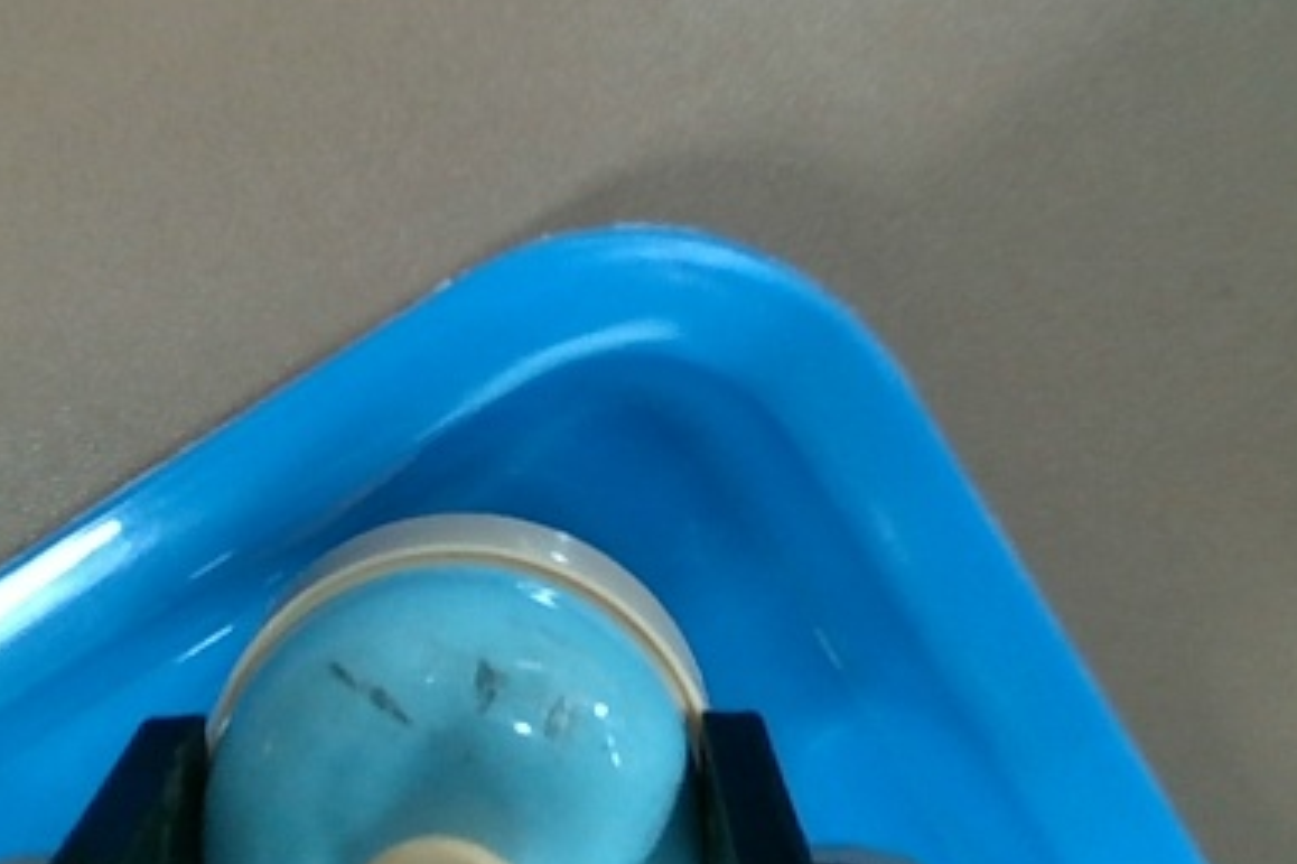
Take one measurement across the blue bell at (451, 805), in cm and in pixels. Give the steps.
Real size ≈ 5.1 cm
Opposite edges: (206, 805), (687, 805)
Apparent size = 687 − 206 = 481 px
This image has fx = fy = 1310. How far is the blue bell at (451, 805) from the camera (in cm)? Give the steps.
Distance from the camera = focal length × real size ÷ apparent size = 1310 × 5.1 ÷ 481 = 13.9 cm
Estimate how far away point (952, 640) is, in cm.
15.3
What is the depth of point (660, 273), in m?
0.148
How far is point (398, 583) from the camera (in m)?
0.140
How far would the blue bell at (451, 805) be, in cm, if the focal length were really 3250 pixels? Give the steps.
Distance from the camera = focal length × real size ÷ apparent size = 3250 × 5.1 ÷ 481 = 34.5 cm
